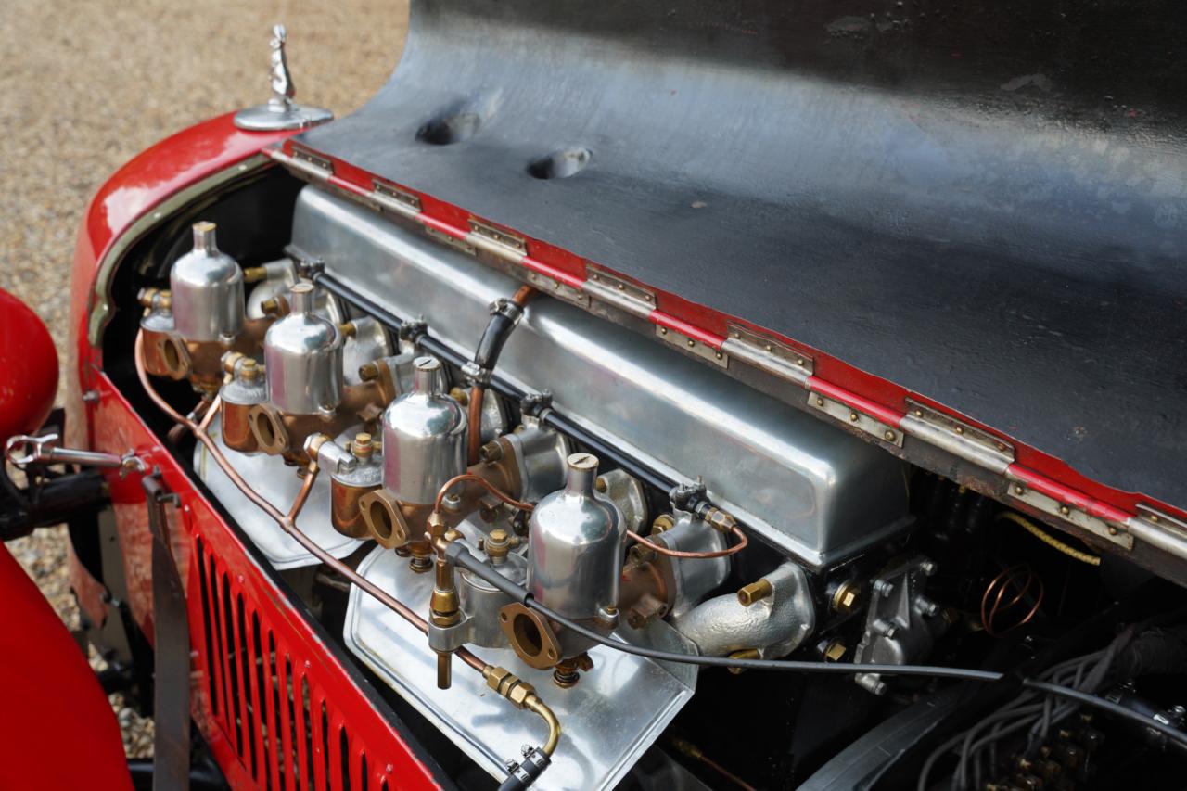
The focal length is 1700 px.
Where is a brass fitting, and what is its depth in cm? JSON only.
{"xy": [444, 605], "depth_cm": 128.4}
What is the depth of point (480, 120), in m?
1.744
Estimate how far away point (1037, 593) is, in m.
1.455
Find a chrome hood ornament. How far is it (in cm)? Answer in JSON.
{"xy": [280, 97], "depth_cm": 196.8}
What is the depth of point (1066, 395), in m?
1.143
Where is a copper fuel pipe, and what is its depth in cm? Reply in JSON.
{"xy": [348, 572], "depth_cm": 138.6}
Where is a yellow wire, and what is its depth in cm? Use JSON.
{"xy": [1050, 538], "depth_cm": 134.9}
